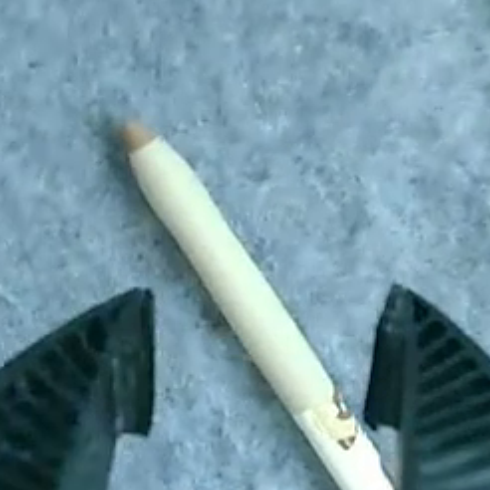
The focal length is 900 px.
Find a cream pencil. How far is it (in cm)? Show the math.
Pixel: (236, 271)
Edges: (243, 343), (287, 313)
Size in pixels = sqrt((287 - 243)^2 + (343 - 313)^2) = 53 px
True size ≈ 1.1 cm
Distance from the camera = focal length * true size / size in pixels = 900 * 1.1 / 53 = 18.7 cm
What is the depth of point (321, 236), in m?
0.179
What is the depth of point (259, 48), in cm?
17.5
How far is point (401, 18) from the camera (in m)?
0.175
